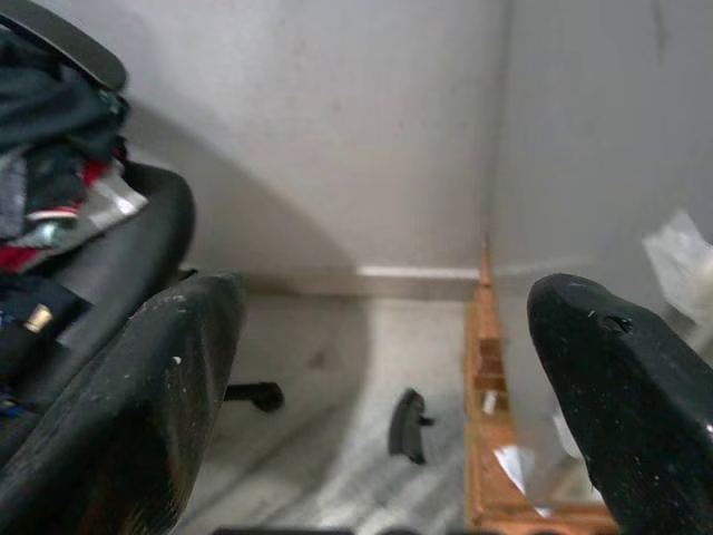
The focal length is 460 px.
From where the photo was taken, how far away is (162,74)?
630 mm

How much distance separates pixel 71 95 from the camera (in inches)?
18.41

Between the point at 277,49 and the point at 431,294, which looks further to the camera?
the point at 431,294

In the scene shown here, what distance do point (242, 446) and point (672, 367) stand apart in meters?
0.859

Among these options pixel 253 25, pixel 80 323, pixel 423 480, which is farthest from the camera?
pixel 423 480

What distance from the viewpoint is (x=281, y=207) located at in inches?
31.92

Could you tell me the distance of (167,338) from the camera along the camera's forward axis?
0.066m

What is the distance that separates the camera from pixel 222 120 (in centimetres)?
68.1

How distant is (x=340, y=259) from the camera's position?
88.9 centimetres

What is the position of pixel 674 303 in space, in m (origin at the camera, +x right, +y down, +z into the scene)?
(0.128, 0.014, 0.184)

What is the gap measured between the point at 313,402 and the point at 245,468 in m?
0.161

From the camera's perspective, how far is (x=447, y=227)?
79.7 centimetres

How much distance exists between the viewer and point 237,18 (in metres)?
0.563

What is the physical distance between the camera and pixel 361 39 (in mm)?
565

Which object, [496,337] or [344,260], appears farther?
[344,260]

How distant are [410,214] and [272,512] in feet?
1.797

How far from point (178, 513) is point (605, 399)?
0.070 metres

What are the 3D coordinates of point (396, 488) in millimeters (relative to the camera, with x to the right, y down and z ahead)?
(60, 357, 745)

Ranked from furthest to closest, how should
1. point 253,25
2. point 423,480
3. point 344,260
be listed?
point 344,260 → point 423,480 → point 253,25

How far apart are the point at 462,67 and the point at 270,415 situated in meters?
0.662

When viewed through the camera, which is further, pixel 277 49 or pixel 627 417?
pixel 277 49

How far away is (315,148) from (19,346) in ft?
1.502

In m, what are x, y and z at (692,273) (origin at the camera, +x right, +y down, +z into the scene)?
(0.126, 0.001, 0.172)
